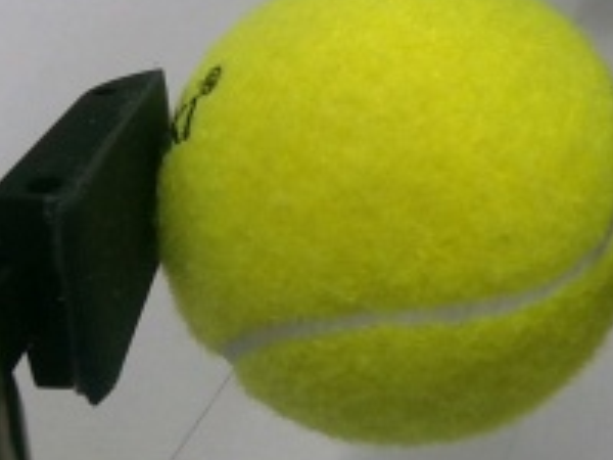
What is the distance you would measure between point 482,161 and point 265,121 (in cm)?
2.8

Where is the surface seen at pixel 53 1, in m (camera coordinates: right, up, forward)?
(-0.117, 0.106, 0.307)

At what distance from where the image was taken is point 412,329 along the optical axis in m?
0.08

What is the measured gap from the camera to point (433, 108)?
0.08 m

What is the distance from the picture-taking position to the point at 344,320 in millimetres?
83

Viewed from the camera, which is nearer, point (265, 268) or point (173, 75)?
point (265, 268)

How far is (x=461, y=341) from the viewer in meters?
0.08

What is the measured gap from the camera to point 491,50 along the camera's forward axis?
82mm

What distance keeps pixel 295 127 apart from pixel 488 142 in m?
0.02

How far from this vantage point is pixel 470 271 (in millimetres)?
79

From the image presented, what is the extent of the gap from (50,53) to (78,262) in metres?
0.24

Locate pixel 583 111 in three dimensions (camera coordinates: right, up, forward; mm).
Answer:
(36, 15, 84)

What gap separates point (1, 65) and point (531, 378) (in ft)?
0.91

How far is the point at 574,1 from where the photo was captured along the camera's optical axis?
1.025 feet

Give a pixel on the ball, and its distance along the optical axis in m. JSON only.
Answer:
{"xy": [399, 194], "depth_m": 0.079}

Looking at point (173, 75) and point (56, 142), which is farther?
point (173, 75)

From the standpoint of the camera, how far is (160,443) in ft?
0.73

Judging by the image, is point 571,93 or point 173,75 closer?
point 571,93
